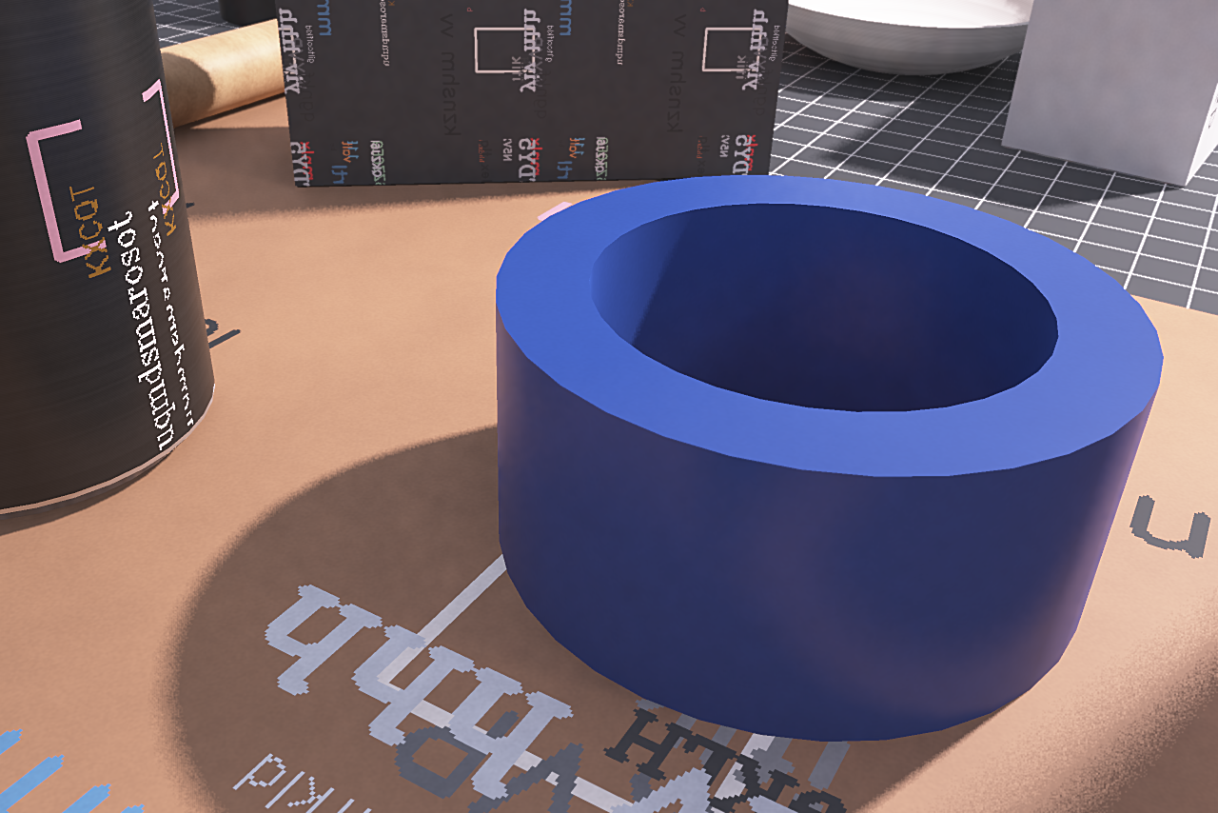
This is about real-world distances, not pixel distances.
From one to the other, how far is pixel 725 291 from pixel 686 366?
0.018 meters

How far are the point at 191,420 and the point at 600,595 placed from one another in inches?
3.92

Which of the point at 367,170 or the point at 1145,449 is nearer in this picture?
the point at 1145,449

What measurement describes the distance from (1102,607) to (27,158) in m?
0.190

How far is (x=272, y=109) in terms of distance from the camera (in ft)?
1.346

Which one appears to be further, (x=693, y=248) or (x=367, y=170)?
(x=367, y=170)

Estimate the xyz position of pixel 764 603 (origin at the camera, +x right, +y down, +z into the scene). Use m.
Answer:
(0.021, 0.027, 0.158)

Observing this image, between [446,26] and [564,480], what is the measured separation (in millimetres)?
204

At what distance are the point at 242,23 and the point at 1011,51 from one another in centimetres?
32.7

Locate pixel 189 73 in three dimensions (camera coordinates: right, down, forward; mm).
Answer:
(-137, -108, 376)

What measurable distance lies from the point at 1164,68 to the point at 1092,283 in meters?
0.212

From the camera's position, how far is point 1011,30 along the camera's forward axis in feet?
1.456

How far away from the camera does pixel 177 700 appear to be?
172 millimetres

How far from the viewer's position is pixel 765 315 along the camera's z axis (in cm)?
23.5

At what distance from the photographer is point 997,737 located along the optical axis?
17.2 centimetres

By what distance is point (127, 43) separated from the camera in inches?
7.41

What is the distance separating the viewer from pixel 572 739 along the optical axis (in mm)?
169

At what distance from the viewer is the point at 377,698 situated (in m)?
0.174

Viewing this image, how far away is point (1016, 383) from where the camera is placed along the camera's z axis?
203mm

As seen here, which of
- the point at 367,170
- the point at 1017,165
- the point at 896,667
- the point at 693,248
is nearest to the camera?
the point at 896,667

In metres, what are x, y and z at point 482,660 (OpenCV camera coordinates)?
(-0.020, 0.040, 0.182)

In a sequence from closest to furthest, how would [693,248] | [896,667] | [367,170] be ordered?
[896,667], [693,248], [367,170]
